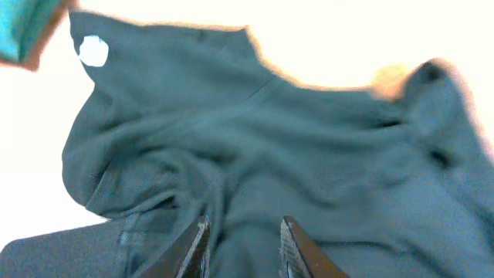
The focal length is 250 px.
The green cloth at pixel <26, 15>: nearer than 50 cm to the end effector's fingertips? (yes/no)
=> Yes
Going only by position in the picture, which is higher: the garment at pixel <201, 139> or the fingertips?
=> The garment at pixel <201, 139>
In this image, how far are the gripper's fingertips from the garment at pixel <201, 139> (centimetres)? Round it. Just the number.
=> 12
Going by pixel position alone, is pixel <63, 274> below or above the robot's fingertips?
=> Below
